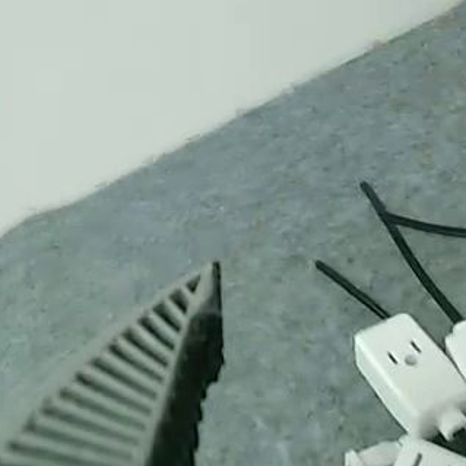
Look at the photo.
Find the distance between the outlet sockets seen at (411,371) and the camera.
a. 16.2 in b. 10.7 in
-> b
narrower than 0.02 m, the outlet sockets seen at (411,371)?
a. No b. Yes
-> a
